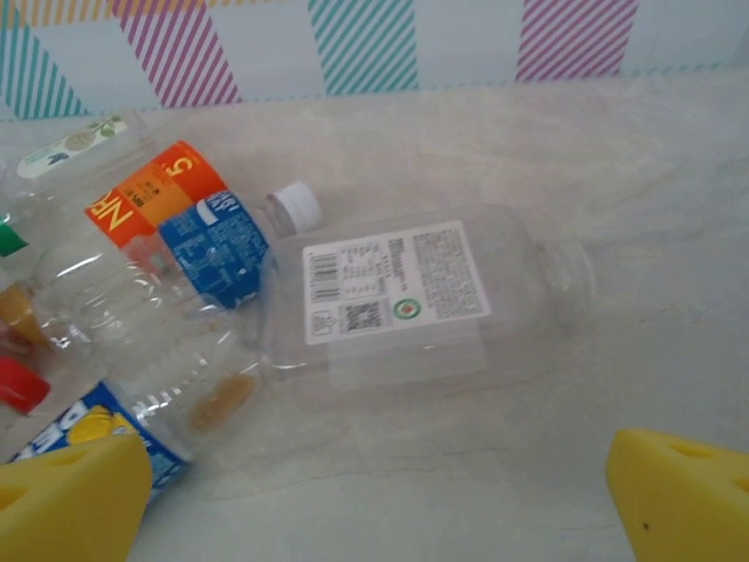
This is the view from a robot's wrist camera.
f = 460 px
(1) To nudge the white cap seen at (297,199) with the gripper, which way should the gripper head, right or left, from the camera's view?
Solution: left
(2) In the camera's view, would moving the gripper a little to the right bring it sideways nearer to the white cap seen at (297,199)?
Solution: no
